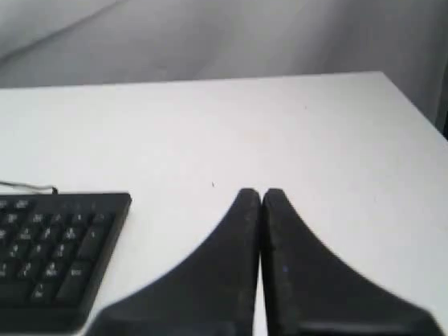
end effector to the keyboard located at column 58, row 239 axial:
194 mm
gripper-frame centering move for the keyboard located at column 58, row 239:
left by 173 mm; down by 140 mm
